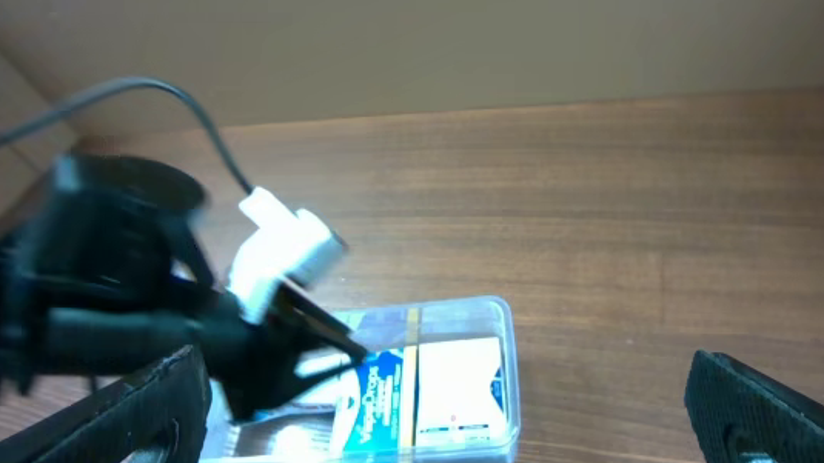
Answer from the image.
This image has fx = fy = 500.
tip-to-container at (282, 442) offset (millimeters; use signs: + is right and up and forward) = -167, -334, +248
